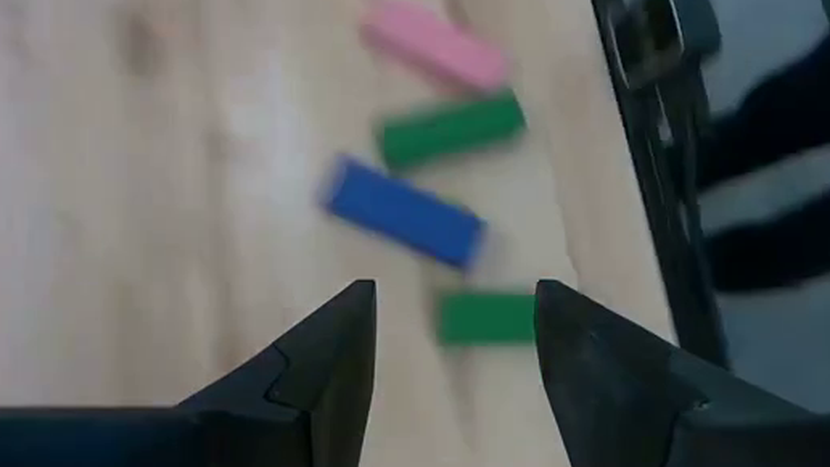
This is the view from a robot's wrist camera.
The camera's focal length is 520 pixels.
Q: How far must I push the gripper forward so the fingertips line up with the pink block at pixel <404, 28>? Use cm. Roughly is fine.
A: 19 centimetres
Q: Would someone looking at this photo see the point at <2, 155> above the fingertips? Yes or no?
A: yes
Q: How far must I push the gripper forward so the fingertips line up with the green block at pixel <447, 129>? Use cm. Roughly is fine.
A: 16 centimetres
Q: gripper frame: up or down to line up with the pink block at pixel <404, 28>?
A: up
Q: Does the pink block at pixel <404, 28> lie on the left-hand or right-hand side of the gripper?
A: left
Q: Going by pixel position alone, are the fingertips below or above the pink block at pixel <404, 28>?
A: below
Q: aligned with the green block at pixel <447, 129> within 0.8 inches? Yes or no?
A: yes
